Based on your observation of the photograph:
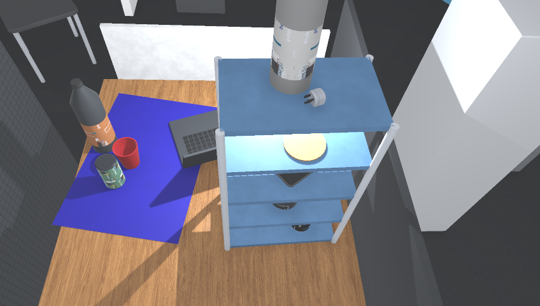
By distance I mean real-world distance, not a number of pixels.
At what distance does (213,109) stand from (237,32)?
0.367 metres

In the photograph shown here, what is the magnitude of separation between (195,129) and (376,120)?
844 millimetres

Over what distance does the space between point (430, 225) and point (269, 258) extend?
1.390 meters

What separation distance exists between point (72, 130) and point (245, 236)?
1.853 metres

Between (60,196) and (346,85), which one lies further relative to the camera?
(60,196)

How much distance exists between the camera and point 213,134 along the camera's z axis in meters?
1.422

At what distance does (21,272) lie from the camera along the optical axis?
60.85 inches

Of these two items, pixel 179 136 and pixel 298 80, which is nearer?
pixel 298 80

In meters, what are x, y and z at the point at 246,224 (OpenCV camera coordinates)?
(-0.068, 0.203, 1.066)

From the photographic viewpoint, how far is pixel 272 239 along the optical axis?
1.198 metres

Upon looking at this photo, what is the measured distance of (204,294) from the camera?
110.1cm

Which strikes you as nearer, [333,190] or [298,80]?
[298,80]

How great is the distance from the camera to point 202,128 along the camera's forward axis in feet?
4.714

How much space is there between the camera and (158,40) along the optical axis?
63.88 inches

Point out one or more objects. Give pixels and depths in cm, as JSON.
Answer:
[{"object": "plug", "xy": [316, 97], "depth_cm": 73.5}, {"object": "cup", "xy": [126, 149], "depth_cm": 132.4}, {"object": "coaster", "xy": [305, 146], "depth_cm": 87.5}, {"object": "bottle", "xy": [92, 116], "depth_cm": 120.2}]

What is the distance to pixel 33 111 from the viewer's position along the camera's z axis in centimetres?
163.3

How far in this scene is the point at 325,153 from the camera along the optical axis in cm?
87.3

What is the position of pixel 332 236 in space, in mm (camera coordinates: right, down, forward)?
(201, 270, 1216)
